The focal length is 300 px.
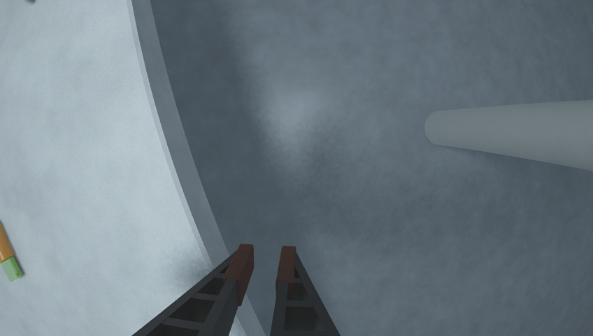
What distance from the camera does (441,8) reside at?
685 mm

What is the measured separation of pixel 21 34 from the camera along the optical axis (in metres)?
0.116

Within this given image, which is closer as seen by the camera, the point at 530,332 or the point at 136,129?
the point at 136,129

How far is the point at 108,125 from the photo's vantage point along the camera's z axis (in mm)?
124

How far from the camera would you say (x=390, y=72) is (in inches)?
28.09

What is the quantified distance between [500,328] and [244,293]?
3.964 ft

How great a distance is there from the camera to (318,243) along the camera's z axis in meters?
0.775

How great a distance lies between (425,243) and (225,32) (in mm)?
790

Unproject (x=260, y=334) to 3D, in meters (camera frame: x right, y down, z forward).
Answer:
(-0.022, 0.100, 0.160)

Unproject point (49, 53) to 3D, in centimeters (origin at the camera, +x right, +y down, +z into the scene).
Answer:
(-13.9, -6.5, 11.9)

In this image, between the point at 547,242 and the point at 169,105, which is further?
the point at 547,242

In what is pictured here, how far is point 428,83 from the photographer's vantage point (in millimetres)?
715

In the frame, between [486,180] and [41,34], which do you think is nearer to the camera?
[41,34]

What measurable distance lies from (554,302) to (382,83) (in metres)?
1.142

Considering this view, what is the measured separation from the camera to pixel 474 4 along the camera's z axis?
0.679m

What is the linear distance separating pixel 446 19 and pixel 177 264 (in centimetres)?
86.5

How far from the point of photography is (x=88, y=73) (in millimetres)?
121
